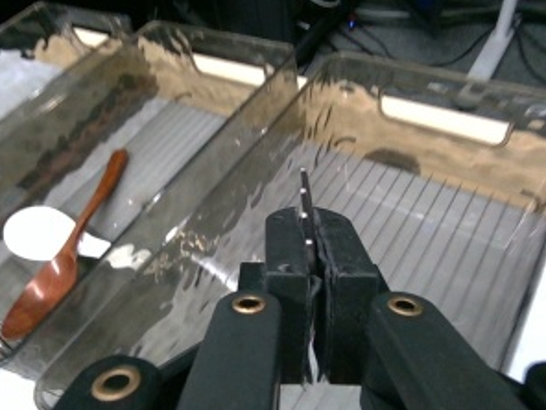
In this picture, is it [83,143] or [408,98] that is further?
[83,143]

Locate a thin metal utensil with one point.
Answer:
[303, 198]

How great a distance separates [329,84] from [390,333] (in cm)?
25.4

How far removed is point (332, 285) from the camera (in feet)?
0.25

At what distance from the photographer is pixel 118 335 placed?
0.680ft

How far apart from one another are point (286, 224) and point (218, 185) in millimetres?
136

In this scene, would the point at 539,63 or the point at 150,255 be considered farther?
the point at 539,63

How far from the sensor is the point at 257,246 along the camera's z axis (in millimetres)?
284

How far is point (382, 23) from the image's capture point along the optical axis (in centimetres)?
162.9

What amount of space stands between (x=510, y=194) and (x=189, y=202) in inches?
8.32

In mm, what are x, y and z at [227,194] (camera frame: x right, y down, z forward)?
(-27, -6, 239)

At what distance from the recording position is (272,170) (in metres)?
0.27

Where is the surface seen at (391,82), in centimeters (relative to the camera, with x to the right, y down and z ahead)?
(8.0, -8.2, 27.2)

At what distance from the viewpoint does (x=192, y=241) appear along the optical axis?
23.1 cm

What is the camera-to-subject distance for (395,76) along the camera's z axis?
0.27 meters

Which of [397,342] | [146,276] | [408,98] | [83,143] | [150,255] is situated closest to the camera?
[397,342]

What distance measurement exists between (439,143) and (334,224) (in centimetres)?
21.3

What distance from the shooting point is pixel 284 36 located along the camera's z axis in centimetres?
139.9
